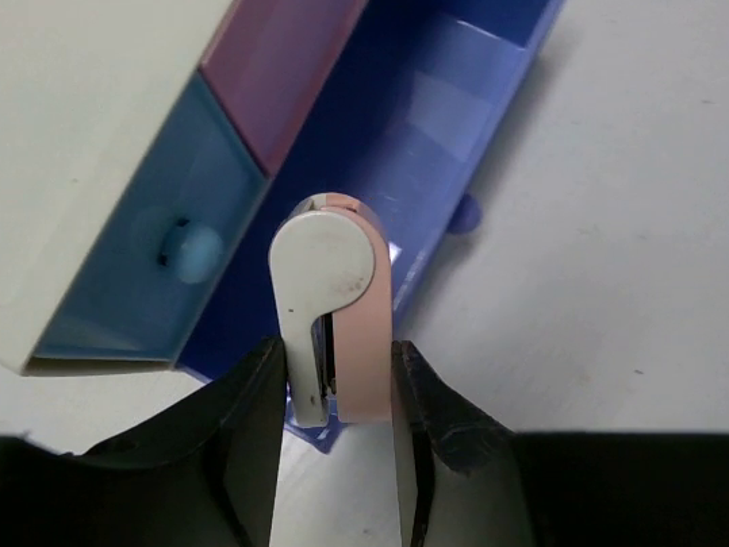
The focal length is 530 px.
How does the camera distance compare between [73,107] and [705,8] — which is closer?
[73,107]

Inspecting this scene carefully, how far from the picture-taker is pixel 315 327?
0.458ft

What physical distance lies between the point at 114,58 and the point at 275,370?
8.1cm

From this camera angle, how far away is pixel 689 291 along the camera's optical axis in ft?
0.866

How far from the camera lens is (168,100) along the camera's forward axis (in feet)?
0.394

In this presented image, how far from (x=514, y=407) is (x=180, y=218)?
185mm

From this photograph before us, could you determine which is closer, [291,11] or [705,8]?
[291,11]

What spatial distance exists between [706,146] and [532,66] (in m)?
0.099

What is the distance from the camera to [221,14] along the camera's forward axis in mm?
124

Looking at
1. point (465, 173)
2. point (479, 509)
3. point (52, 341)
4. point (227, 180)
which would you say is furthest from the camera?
point (465, 173)

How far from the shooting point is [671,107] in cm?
28.1

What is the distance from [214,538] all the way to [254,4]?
0.120 m

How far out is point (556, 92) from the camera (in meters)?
0.285

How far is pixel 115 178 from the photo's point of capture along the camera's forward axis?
11.7 centimetres

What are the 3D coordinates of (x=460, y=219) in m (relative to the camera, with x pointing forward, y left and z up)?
(0.232, -0.042, 0.023)

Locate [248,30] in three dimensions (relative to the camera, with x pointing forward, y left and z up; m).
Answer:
(0.136, 0.030, 0.062)

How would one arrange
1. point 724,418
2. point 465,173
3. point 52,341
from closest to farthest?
point 52,341 → point 465,173 → point 724,418

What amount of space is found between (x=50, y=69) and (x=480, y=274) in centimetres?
20.3

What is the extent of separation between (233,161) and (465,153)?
0.153 meters

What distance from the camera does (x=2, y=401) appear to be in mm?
268

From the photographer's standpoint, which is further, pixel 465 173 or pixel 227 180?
pixel 465 173

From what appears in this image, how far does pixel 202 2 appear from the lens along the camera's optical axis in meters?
0.124

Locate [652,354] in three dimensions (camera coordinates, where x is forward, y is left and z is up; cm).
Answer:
(25.9, -14.2, -4.0)
